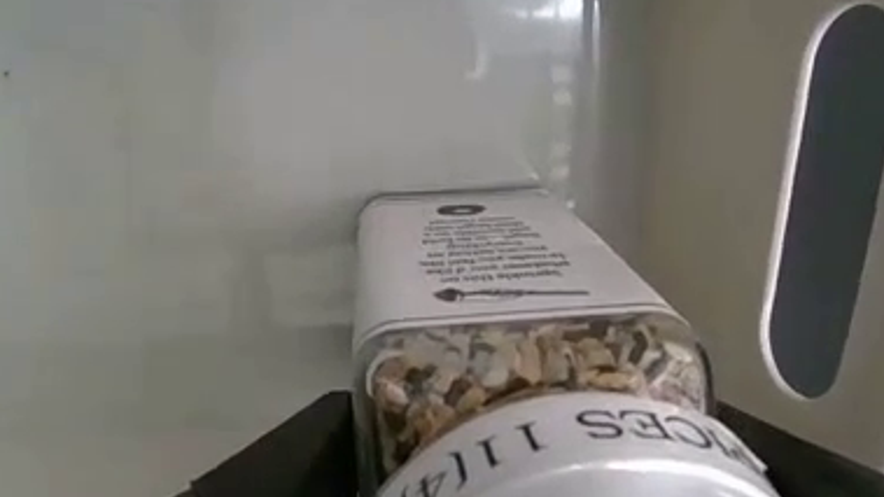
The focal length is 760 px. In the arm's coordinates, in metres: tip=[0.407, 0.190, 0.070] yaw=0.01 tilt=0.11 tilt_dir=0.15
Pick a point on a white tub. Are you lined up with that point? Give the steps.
White tub: at (45, 199)
Going straight down, the gripper lands at: (516, 424)
Gap right in the picture ≈ -0.083 m
Gap up in the picture ≈ 0.023 m
Picture right, in the arm's axes = (cos(yaw), sin(yaw)) = (cos(0.01), sin(0.01)) = (1.000, 0.010)
Picture up, in the arm's axes = (-sin(yaw), cos(yaw)) = (-0.010, 1.000)
Move = gap right · picture right + gap up · picture up = -0.083 · (1.000, 0.010) + 0.023 · (-0.010, 1.000) = (-0.083, 0.022) m
Target = tip + move = (0.407, 0.190) + (-0.083, 0.022) = (0.324, 0.212) m
Distance to move = √((-0.083)² + 0.022²) = 0.086 m
Lined up (within 0.02 m)? 0.086 ≥ 0.02, so no
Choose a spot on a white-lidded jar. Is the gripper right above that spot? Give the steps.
White-lidded jar: at (549, 467)
Going straight down, the gripper lands at: (516, 424)
Gap right in the picture ≈ -0.005 m (as if seen from straight overhead; perspective puts the point's pixel right of the landing spot)
Gap up in the picture ≈ 0.017 m (as if seen from straight overhead; perspective puts the point's pixel below the landing spot)
Picture right, in the arm's axes = (cos(yaw), sin(yaw)) = (cos(0.01), sin(0.01)) = (1.000, 0.010)
Picture up, in the arm's axes = (-sin(yaw), cos(yaw)) = (-0.010, 1.000)
Move = gap right · picture right + gap up · picture up = -0.005 · (1.000, 0.010) + 0.017 · (-0.010, 1.000) = (-0.005, 0.017) m
Target = tip + move = (0.407, 0.190) + (-0.005, 0.017) = (0.402, 0.207) m
Distance to move = √((-0.005)² + 0.017²) = 0.018 m
Lined up (within 0.02 m)? 0.018 < 0.02, so yes
